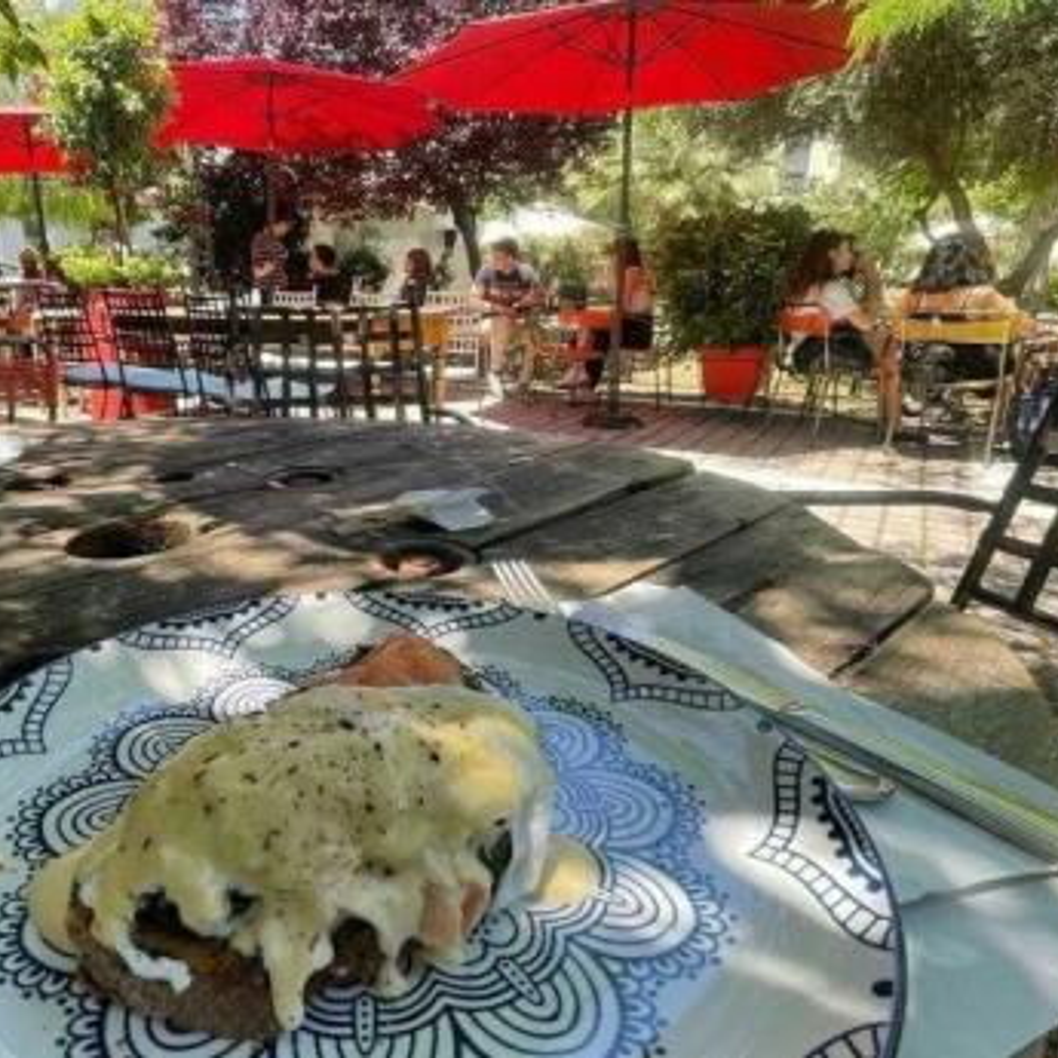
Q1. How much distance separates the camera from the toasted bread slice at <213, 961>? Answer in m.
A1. Around 0.282 metres.

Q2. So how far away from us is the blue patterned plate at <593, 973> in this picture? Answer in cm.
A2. Around 29.0 centimetres.

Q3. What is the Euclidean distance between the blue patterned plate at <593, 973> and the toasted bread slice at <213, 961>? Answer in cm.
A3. Around 8.5 centimetres.

